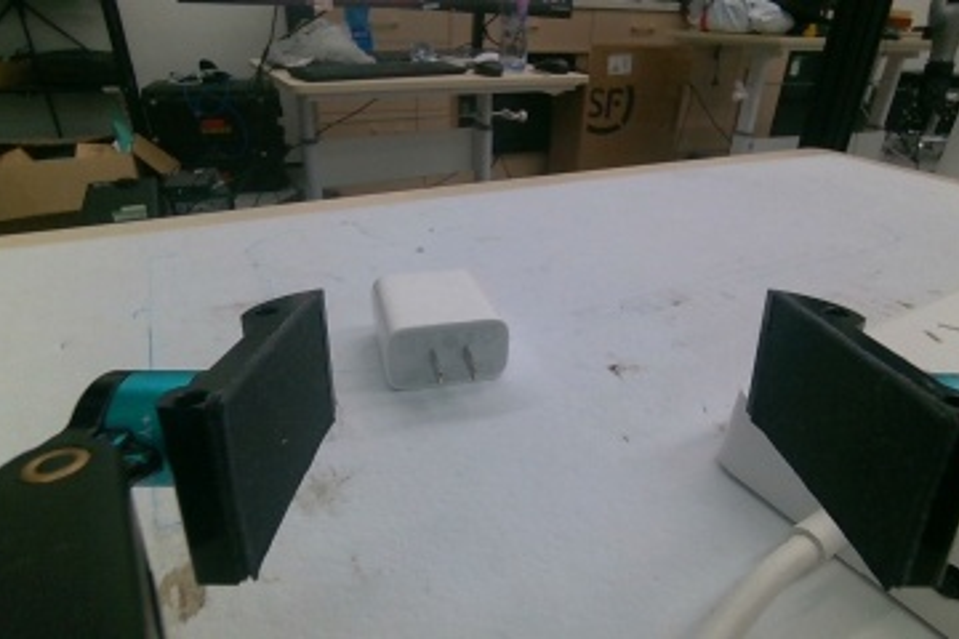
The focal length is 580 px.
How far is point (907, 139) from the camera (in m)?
2.62
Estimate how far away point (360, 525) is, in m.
0.17
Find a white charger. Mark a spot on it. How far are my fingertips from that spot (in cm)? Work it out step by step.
Where the fingertips would meet: pixel (539, 357), depth ≈ 11.4 cm
White charger: pixel (440, 328), depth ≈ 21.3 cm
Forward = object depth - fingertip depth = 21.3 - 11.4 = 9.9 cm
Right of the fingertips ≈ -2.8 cm
Down from the fingertips ≈ -0.4 cm
Total distance = √(forward² + right² + down²) = √(9.9² + (-2.8)² + (-0.4)²) = 10.3 cm
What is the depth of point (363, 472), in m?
0.18
